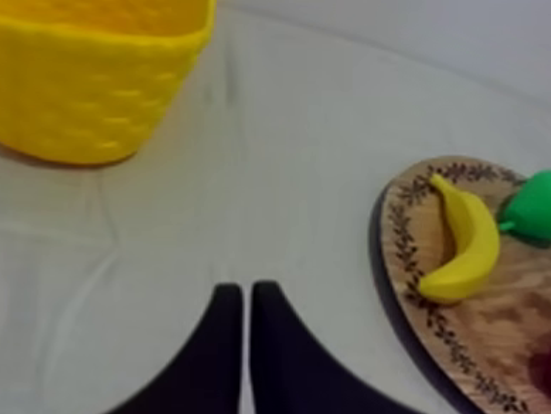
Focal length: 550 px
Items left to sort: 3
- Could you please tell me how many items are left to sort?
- 3 items
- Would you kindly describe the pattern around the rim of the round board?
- A dark leafy vine pattern
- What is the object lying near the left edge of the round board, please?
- A toy banana
- Which is more close to camera, the basket located at (82, 47) or the pear located at (543, 204)?
- The basket
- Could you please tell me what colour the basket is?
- Yellow
